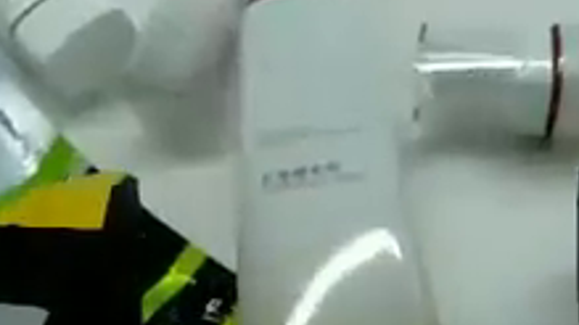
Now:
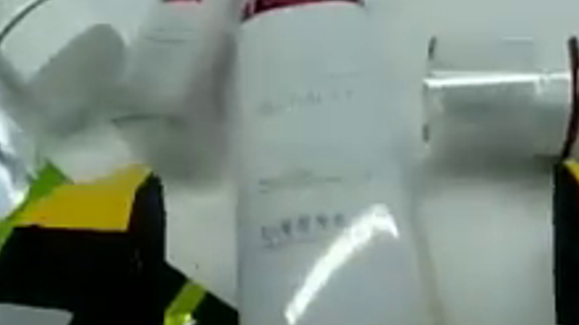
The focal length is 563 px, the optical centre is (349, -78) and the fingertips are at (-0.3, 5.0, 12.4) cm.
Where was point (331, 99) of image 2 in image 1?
[327, 78]
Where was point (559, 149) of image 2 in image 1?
[541, 129]
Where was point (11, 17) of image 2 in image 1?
[27, 4]
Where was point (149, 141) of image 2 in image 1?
[159, 116]
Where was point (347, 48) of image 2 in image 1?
[343, 31]
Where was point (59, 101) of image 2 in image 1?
[71, 82]
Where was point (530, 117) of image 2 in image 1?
[514, 99]
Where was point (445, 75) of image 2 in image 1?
[435, 59]
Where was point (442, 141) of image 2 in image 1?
[432, 122]
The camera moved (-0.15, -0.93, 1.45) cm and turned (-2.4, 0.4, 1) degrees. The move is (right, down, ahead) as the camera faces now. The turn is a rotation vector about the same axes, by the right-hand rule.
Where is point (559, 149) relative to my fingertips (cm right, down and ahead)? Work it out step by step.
In image 1: (541, 129)
Lens distortion: too large to triangulate
Depth ≈ 13.6 cm
Right of the camera ≈ 5.7 cm
Down from the camera ≈ 6.1 cm
From the fingertips = (right, down, depth) - fingertips = (5.7, 6.1, 13.6) - (-0.3, 5.0, 12.4) = (6.0, 1.1, 1.2) cm
Between the fingers? no
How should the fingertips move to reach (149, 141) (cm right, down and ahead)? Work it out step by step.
In image 1: (159, 116)
Lens distortion: too large to triangulate
Depth ≈ 15.4 cm
Right of the camera ≈ -6.1 cm
Down from the camera ≈ 6.6 cm
From the fingertips = (right, down, depth) - fingertips = (-6.1, 6.6, 15.4) - (-0.3, 5.0, 12.4) = (-5.8, 1.6, 3.0) cm
Between the fingers? no
